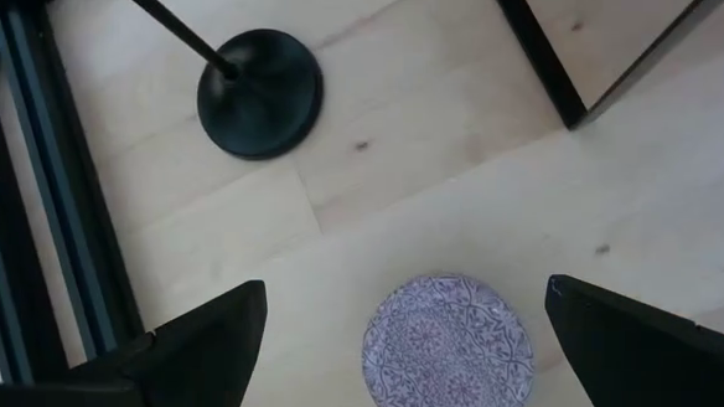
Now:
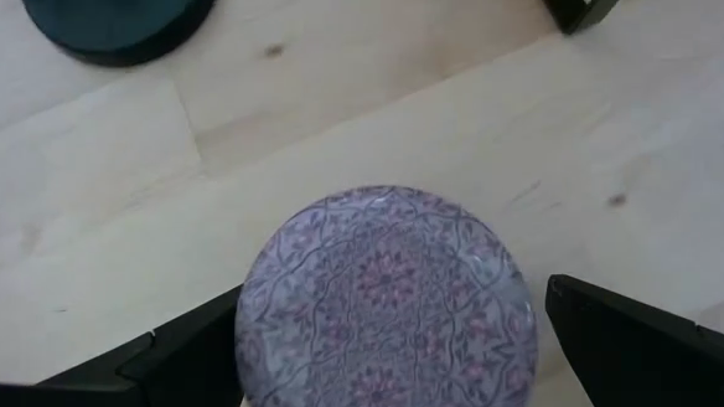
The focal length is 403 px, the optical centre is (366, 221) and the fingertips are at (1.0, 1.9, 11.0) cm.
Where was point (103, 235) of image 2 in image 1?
[258, 271]
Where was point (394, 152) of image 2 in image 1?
[446, 216]
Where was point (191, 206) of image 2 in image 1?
[313, 254]
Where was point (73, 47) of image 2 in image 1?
[234, 151]
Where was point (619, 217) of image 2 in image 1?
[603, 262]
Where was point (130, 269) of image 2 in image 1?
[277, 294]
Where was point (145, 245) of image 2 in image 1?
[285, 279]
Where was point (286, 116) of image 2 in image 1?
[372, 192]
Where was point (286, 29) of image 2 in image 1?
[370, 129]
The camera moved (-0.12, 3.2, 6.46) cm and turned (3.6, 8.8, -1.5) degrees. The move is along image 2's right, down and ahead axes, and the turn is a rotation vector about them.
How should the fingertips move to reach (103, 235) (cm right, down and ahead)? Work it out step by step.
In image 1: (258, 271)
Lens distortion: small
With the camera's turn undone = (258, 271) rotated by (-3.6, -8.8, 1.5) degrees = (185, 297)
Shift in x = 185 - 103 = 82 px
Pixels from centre = 185 - 366 = -181 px
Depth = (focal length * move right - pixels from centre * move ahead) / shift = (403 * (-0.12) - (-181) * 6.46) / 82 = (-48.36 - (-1169.26)) / 82 = 1120.9 / 82 = 13.7 cm
Right of the camera: about -9.1 cm
Down from the camera: about 0.5 cm
From the fingertips = (right, down, depth) - fingertips = (-9.1, 0.5, 13.7) - (1.0, 1.9, 11.0) = (-10.1, -1.4, 2.7) cm
Is that point where the fingertips would close? no
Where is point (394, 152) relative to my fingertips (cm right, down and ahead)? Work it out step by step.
In image 1: (446, 216)
Lens distortion: small
With the camera's turn undone = (446, 216) rotated by (-3.6, -8.8, 1.5) degrees = (383, 243)
Shift in y = 243 - 152 = 91 px
Pixels from centre = 243 - 221 = 22 px
Depth = (focal length * move down - pixels from centre * move ahead) / shift = (403 * 3.2 - 22 * 6.46) / 91 = (1289.6 - 142.12) / 91 = 1147.48 / 91 = 12.6 cm
Right of the camera = (x - centre x) * depth / focal length = (394 - 366) * 12.6 / 403 = 0.9 cm
Down from the camera = (y - centre y) * depth / focal length = (152 - 221) * 12.6 / 403 = -2.2 cm
From the fingertips = (right, down, depth) - fingertips = (0.9, -2.2, 12.6) - (1.0, 1.9, 11.0) = (-0.1, -4.1, 1.6) cm
Is that point where the fingertips would close? no
